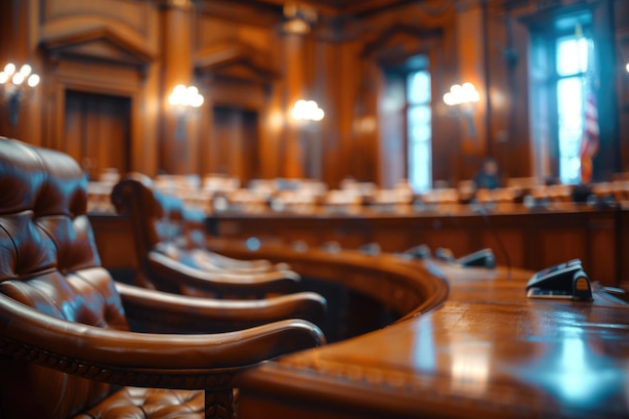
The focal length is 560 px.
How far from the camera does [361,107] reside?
10332 millimetres

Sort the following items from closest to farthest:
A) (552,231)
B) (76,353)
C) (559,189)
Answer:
(76,353) < (552,231) < (559,189)

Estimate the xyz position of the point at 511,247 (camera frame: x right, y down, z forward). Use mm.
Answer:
(1326, 255, 3788)

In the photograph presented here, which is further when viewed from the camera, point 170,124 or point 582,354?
point 170,124

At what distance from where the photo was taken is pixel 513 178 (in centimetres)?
838

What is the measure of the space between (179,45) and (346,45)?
10.6 ft

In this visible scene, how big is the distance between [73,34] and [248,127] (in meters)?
3.22

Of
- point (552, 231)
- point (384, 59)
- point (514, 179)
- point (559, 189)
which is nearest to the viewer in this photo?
point (552, 231)

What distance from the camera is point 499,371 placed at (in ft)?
1.89

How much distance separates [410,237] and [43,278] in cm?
354

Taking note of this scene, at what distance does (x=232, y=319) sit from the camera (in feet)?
5.02

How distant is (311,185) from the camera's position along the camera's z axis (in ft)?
32.5

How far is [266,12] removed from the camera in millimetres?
9978

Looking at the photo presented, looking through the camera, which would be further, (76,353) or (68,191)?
(68,191)

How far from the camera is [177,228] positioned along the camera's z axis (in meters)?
2.74

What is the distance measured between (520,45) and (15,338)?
8.76 m

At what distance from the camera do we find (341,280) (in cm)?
292

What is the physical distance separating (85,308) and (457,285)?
0.99 meters

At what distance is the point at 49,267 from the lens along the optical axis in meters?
1.29

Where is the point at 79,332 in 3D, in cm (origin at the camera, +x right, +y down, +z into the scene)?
(-40, 21, 97)

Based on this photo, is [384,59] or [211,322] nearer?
[211,322]

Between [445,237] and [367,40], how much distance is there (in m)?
6.94

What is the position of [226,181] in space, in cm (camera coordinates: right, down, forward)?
(-145, -46, 933)
